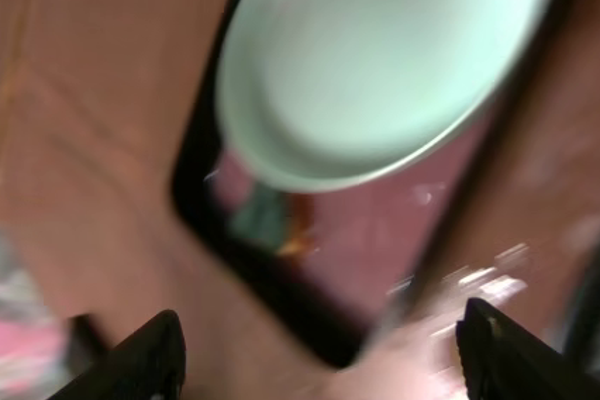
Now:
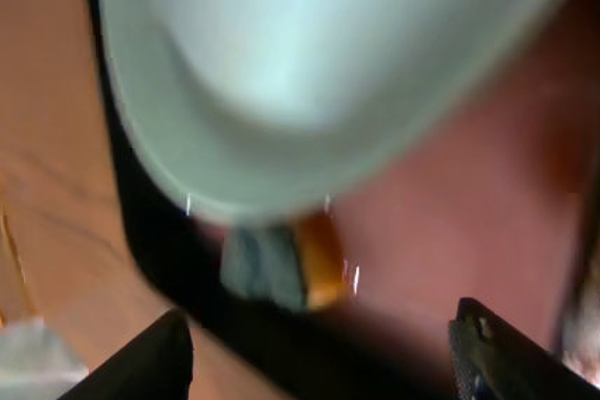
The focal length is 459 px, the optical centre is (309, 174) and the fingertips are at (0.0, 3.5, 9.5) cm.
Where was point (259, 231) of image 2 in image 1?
[270, 201]
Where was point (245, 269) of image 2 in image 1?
[249, 221]
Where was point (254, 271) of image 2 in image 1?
[254, 223]
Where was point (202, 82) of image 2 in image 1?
[271, 110]
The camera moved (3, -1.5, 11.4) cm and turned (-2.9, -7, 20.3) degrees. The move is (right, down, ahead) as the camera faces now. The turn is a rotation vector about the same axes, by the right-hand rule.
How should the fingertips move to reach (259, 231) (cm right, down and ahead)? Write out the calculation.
Match in image 1: (270, 201)
Lens distortion: small
Without the rotation = (270, 201) rotated by (2.9, 7, -20.3) degrees = (333, 180)
Parallax in x = 333 - 259 = 74 px
Pixels from centre = 333 - 309 = 24 px
Depth = (focal length * move right - pixels from centre * move ahead) / parallax = (459 * 3 - 24 * 11.4) / 74 = (1377 - 273.6) / 74 = 1103.4 / 74 = 14.9 cm
Right of the camera = (x - centre x) * depth / focal length = (259 - 309) * 14.9 / 459 = -1.6 cm
Down from the camera = (y - centre y) * depth / focal length = (231 - 174) * 14.9 / 459 = 1.9 cm
Offset = (right, down, depth) - fingertips = (-1.6, 1.9, 14.9) - (0.0, 3.5, 9.5) = (-1.6, -1.6, 5.4) cm
Between the fingers? no
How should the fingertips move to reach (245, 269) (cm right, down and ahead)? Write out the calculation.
Match in image 1: (249, 221)
Lens distortion: small
Without the rotation = (249, 221) rotated by (2.9, 7, -20.3) degrees = (320, 206)
Parallax in x = 320 - 245 = 75 px
Pixels from centre = 320 - 309 = 11 px
Depth = (focal length * move right - pixels from centre * move ahead) / parallax = (459 * 3 - 11 * 11.4) / 75 = (1377 - 125.4) / 75 = 1251.6 / 75 = 16.7 cm
Right of the camera = (x - centre x) * depth / focal length = (245 - 309) * 16.7 / 459 = -2.3 cm
Down from the camera = (y - centre y) * depth / focal length = (269 - 174) * 16.7 / 459 = 3.5 cm
Offset = (right, down, depth) - fingertips = (-2.3, 3.5, 16.7) - (0.0, 3.5, 9.5) = (-2.3, 0.0, 7.2) cm
Between the fingers? no
